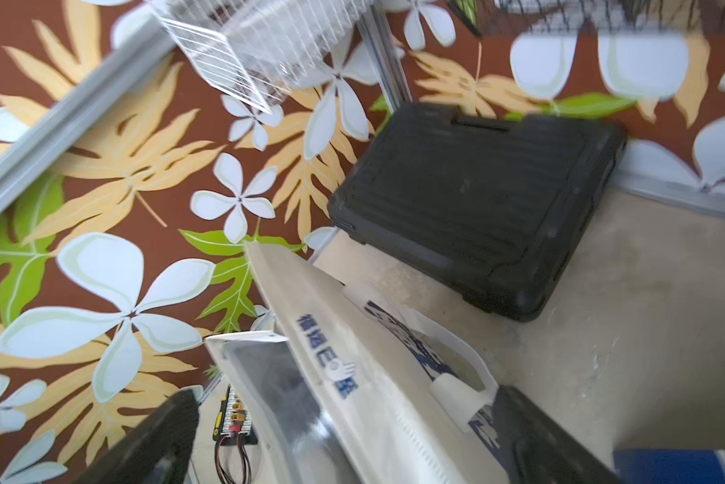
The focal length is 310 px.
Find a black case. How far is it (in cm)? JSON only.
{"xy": [470, 195], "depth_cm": 43.3}
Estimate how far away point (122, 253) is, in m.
0.429
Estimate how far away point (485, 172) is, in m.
0.440
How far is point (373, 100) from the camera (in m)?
0.628
